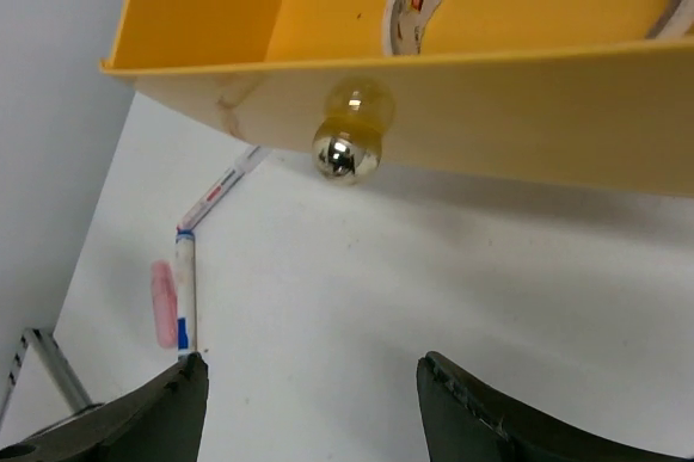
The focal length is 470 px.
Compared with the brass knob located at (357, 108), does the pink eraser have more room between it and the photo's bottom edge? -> no
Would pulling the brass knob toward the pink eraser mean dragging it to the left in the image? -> yes
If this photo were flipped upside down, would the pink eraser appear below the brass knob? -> no
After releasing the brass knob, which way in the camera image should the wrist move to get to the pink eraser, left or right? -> left
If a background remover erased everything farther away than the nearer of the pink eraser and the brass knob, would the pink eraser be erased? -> yes
